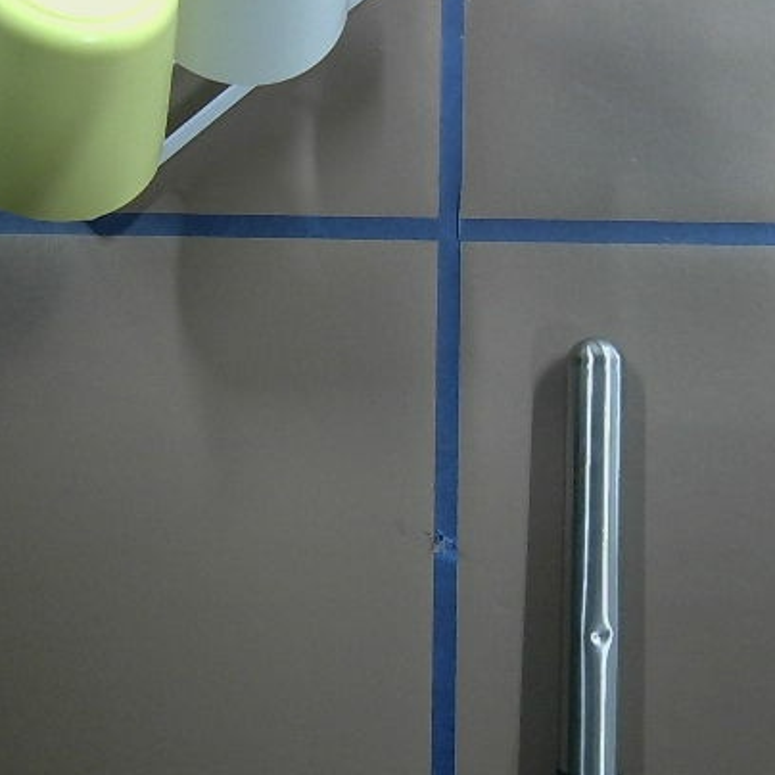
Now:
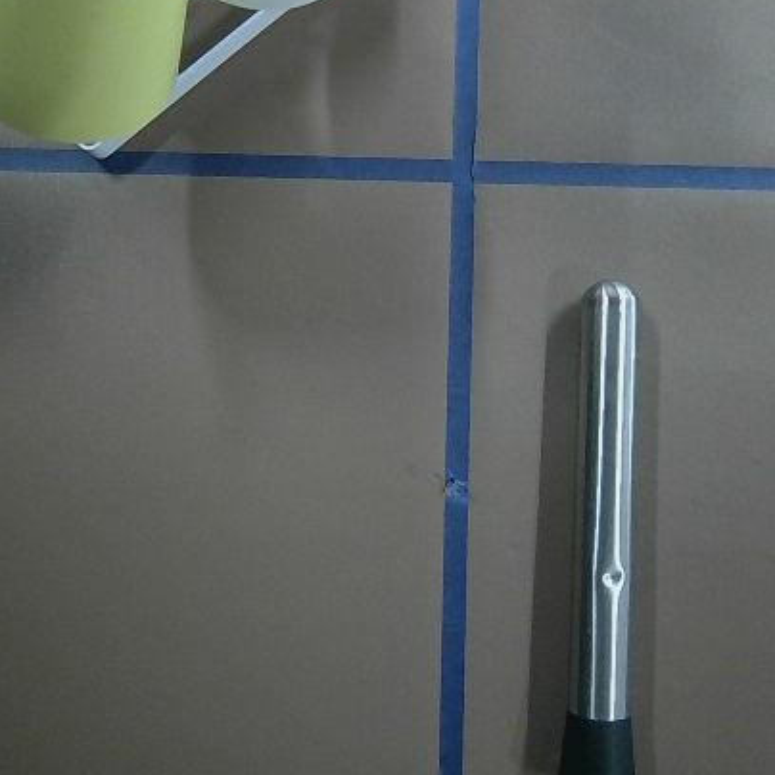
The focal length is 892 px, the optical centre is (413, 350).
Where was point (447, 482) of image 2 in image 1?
[436, 539]
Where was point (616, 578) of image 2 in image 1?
[605, 636]
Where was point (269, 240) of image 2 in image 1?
[257, 300]
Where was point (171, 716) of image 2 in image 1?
out of view
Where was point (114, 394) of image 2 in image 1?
[103, 455]
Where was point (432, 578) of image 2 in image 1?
[422, 636]
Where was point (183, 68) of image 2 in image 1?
[170, 133]
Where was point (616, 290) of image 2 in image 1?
[601, 349]
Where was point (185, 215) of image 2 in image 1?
[173, 276]
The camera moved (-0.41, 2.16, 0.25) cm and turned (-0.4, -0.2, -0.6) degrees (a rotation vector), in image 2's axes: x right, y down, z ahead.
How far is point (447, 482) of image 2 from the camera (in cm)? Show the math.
Match in image 1: (436, 539)
Lens distortion: small
Corrected for the turn = (436, 539) rotated by (0.4, 0.2, 0.6) degrees = (437, 533)
Parallax in y = 533 - 482 = 51 px
Pixels from centre = 533 - 350 = 183 px
Depth = (focal length * move down - pixels from centre * move ahead) / parallax = (892 * 2.16 - 183 * 0.25) / 51 = (1926.72 - 45.75) / 51 = 1880.97 / 51 = 36.9 cm
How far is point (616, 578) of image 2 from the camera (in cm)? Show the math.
Match in image 1: (605, 636)
Lens distortion: small
Corrected for the turn = (605, 636) rotated by (0.4, 0.2, 0.6) degrees = (605, 631)
Parallax in y = 631 - 578 = 53 px
Pixels from centre = 631 - 350 = 281 px
Depth = (focal length * move down - pixels from centre * move ahead) / parallax = (892 * 2.16 - 281 * 0.25) / 53 = (1926.72 - 70.25) / 53 = 1856.47 / 53 = 35.0 cm
